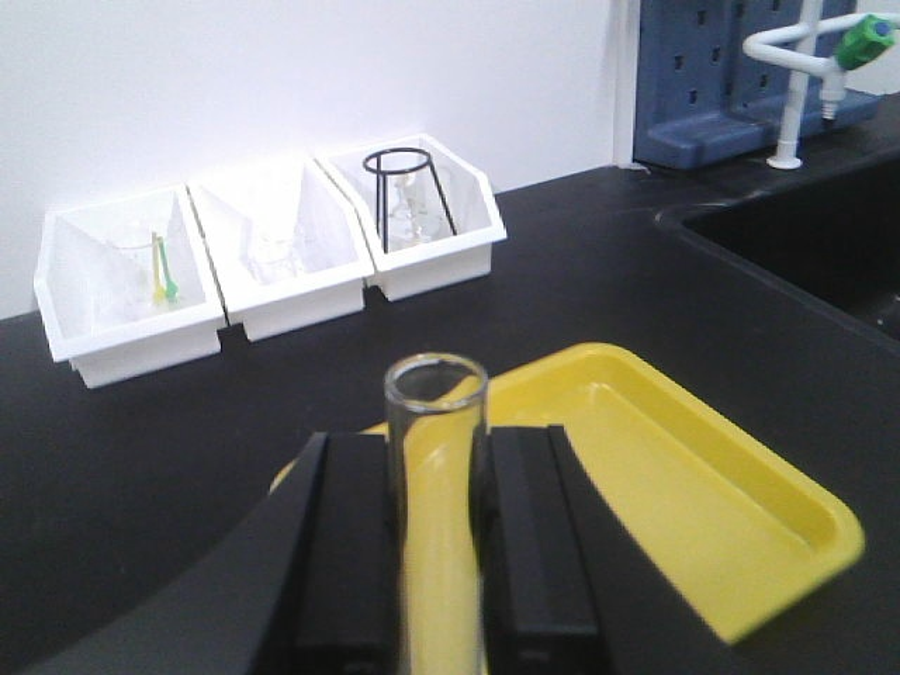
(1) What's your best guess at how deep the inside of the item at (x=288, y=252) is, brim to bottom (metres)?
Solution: 0.10
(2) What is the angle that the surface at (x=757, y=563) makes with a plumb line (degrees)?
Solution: 88
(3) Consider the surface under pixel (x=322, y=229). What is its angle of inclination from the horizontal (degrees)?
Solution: 79
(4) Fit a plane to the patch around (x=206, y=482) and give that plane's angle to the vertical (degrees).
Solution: 90
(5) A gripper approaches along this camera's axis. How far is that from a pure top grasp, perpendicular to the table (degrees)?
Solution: 55
